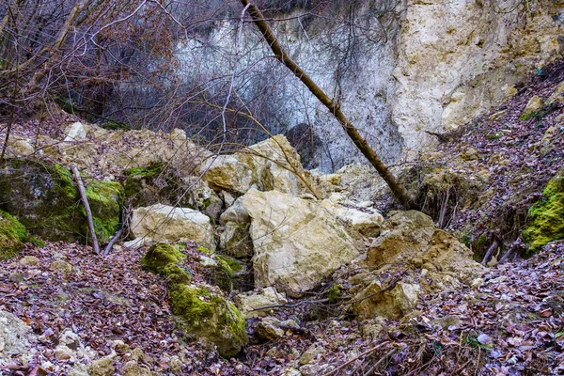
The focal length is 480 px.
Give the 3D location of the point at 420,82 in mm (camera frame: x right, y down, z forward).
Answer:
(3070, -2341, 10602)

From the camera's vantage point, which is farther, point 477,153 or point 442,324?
point 477,153

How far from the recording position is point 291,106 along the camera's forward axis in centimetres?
1229

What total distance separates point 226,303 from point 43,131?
20.1 feet

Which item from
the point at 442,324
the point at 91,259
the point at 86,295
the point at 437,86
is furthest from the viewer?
the point at 437,86

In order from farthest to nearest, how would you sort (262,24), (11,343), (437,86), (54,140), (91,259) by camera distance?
1. (437,86)
2. (54,140)
3. (262,24)
4. (91,259)
5. (11,343)

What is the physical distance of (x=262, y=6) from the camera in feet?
28.4

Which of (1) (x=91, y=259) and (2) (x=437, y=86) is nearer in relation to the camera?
(1) (x=91, y=259)

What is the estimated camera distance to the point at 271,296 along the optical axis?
487 centimetres

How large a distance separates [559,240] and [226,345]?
290 cm

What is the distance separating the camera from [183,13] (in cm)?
813

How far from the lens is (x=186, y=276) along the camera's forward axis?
4.14m

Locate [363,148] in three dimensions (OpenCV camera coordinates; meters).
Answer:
(1.06, -0.52, 6.27)

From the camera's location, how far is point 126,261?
4.47 meters

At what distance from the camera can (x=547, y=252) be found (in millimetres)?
3830

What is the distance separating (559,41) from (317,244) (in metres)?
6.73

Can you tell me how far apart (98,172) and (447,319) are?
540 cm

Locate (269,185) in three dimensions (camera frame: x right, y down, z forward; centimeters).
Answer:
(-20, -4, 748)

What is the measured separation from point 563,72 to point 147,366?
802 cm

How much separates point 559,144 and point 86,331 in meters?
5.24

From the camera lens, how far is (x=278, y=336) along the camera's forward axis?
3996mm

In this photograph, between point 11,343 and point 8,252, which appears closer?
point 11,343

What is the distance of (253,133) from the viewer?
1070cm
